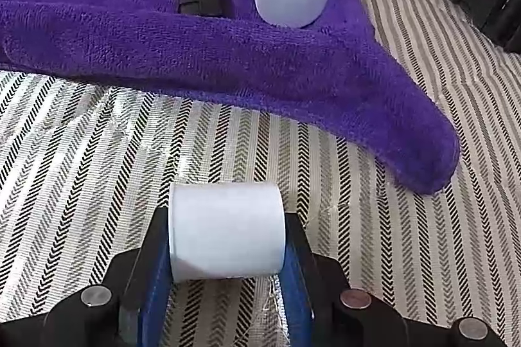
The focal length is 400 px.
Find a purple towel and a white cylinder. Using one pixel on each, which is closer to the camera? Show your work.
Purple towel: pixel (20, 22), depth ≈ 13.7 cm
White cylinder: pixel (227, 231), depth ≈ 10.1 cm
Compare the depths: 10.1 < 13.7
Answer: white cylinder
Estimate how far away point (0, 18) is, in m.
0.137
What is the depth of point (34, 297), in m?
0.105
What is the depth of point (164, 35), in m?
0.137
